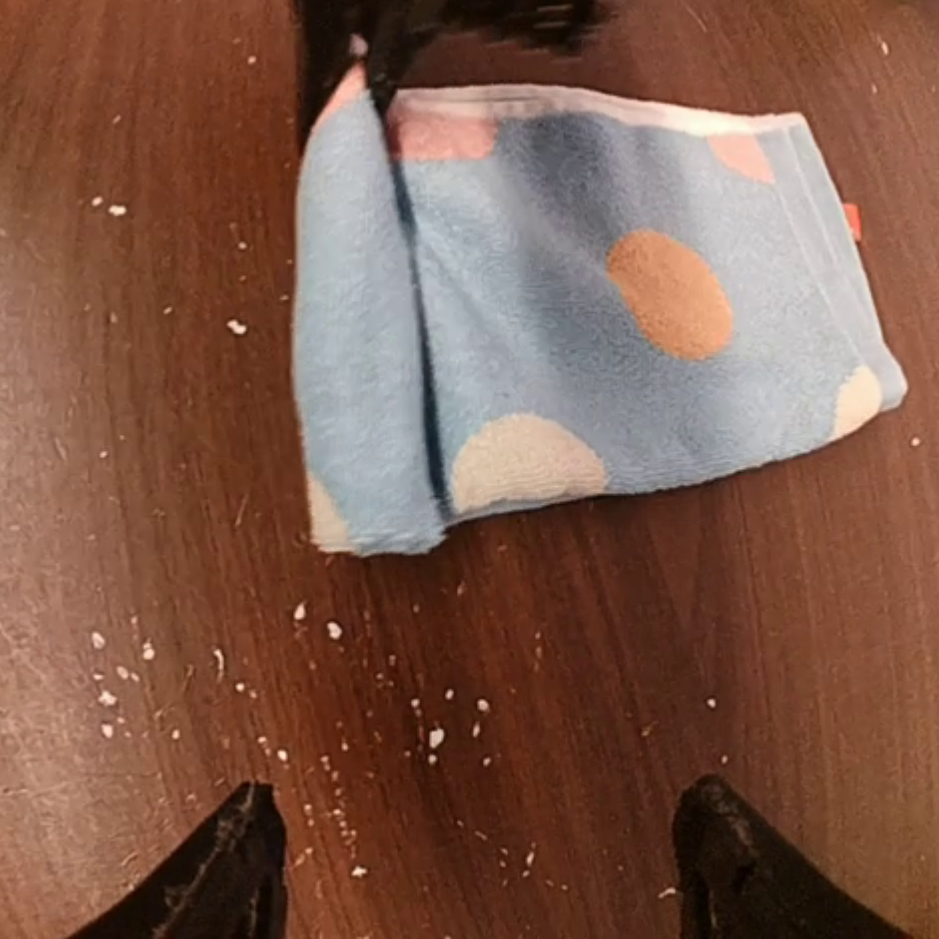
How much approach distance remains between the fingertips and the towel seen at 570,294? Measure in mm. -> 121
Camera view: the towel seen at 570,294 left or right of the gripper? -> right
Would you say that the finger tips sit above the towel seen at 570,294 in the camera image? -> no
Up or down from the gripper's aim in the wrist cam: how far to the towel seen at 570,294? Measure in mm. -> up: 55
